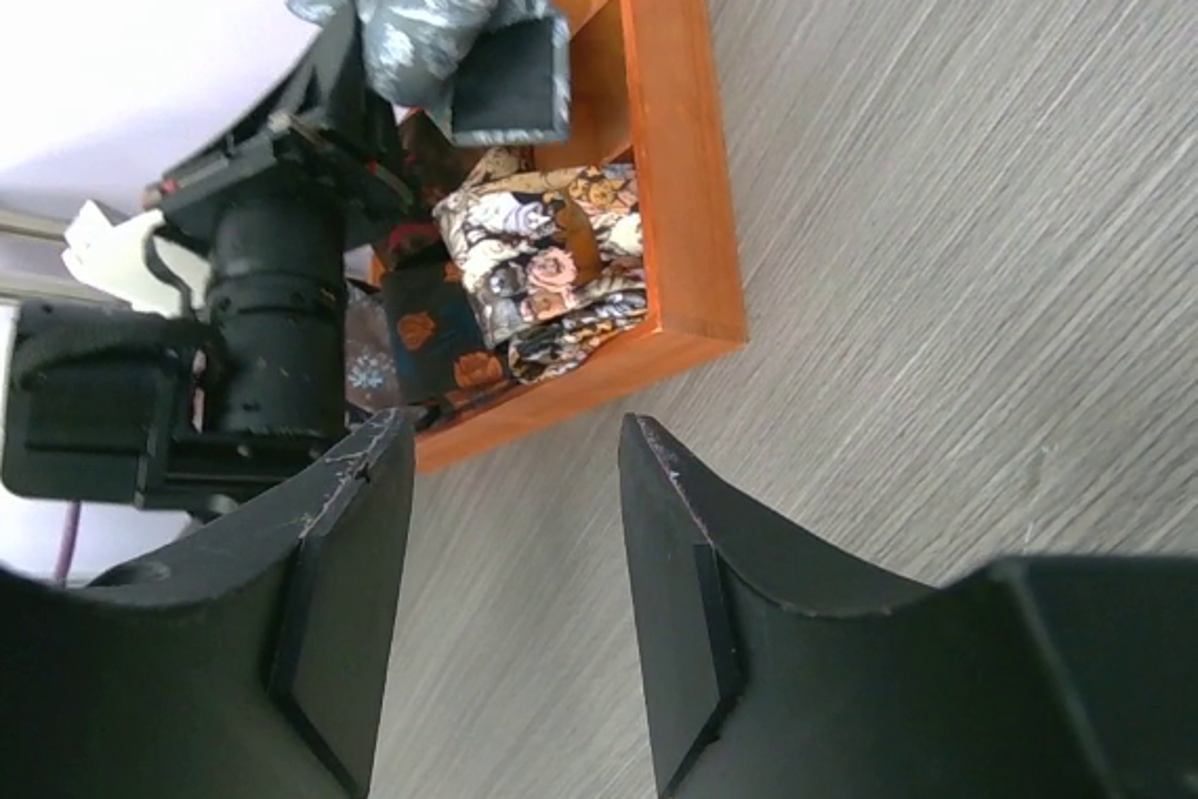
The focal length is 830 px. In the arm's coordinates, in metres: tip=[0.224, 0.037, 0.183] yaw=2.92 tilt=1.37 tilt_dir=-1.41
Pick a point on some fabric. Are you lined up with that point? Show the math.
Fabric: pixel (448, 7)
Where the gripper would land, going straight down: (1061, 486)
Offset right in the image ≈ -0.144 m
Offset up in the image ≈ 0.203 m
Image right, in the arm's axes = (cos(yaw), sin(yaw)) = (cos(2.92), sin(2.92)) = (-0.976, 0.220)
Image up, in the arm's axes = (-sin(yaw), cos(yaw)) = (-0.220, -0.976)
Move = offset right * image right + offset up * image up = -0.144 * (-0.976, 0.220) + 0.203 * (-0.220, -0.976) = (0.096, -0.230) m
Target = tip + move = (0.224, 0.037) + (0.096, -0.230) = (0.320, -0.193) m
Distance to move = sqrt(0.096^2 + (-0.230)^2) = 0.249 m
Lined up (within 0.02 m)? 0.249 >= 0.02, so no
